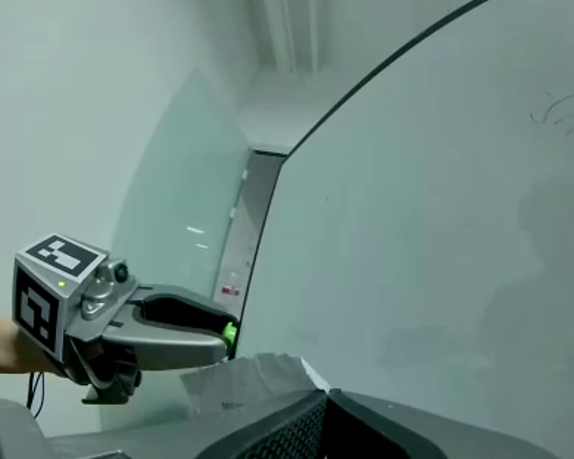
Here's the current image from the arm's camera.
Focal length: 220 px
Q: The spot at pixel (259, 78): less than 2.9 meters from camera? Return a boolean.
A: True
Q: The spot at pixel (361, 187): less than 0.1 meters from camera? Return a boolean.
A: False
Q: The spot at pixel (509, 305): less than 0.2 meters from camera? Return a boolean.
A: True
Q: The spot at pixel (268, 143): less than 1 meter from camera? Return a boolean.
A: False
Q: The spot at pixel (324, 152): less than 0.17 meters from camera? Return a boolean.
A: False
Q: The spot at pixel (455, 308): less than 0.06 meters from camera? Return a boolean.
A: False
